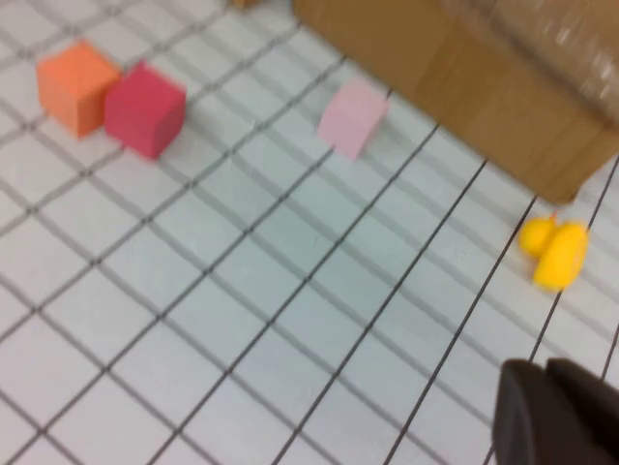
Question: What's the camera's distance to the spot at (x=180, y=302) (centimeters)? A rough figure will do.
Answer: approx. 32 cm

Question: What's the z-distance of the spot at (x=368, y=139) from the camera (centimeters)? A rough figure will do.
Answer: approx. 42 cm

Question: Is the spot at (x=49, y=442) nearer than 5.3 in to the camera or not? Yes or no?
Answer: no

